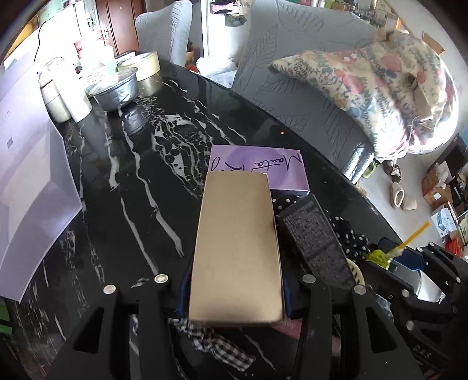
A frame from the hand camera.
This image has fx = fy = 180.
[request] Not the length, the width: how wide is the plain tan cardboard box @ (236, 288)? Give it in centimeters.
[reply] 4.4 centimeters
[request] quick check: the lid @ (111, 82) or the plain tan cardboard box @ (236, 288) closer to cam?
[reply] the plain tan cardboard box
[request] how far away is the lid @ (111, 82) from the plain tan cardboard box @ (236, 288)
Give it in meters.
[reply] 0.383 meters
